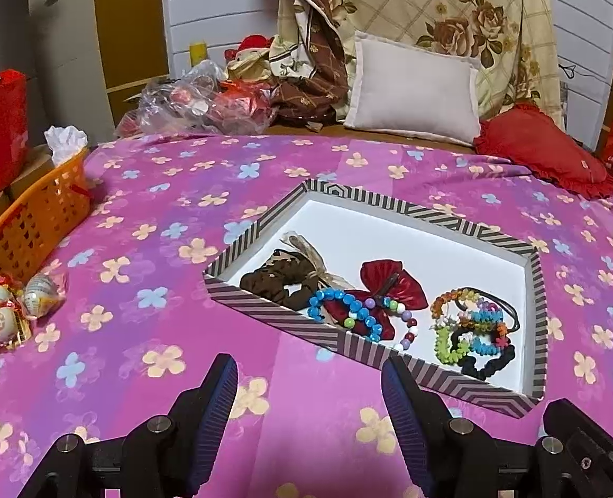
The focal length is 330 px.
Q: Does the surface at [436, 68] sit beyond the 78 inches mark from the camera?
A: no
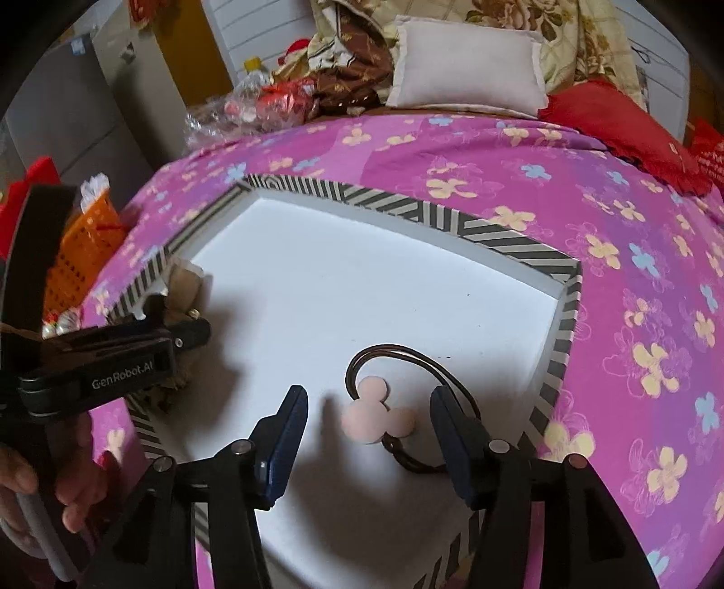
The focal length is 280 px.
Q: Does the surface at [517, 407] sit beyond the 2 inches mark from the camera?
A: yes
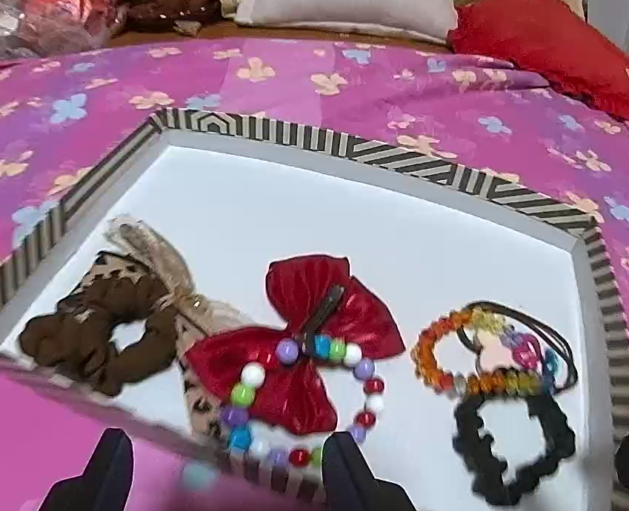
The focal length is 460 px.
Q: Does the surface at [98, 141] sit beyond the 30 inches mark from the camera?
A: no
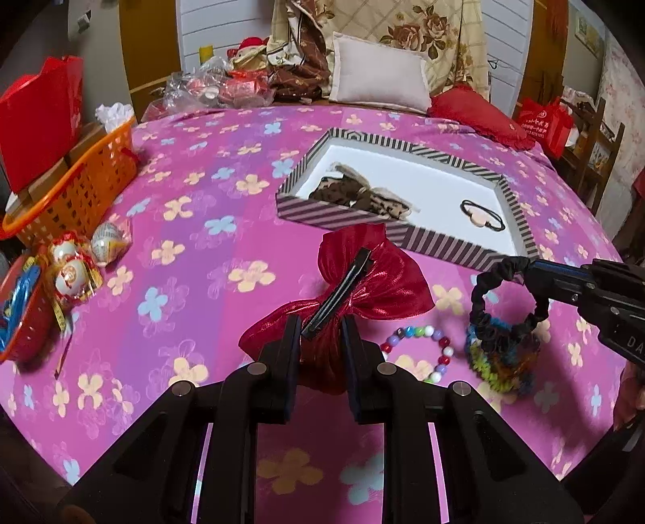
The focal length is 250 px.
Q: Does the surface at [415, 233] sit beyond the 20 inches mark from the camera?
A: no
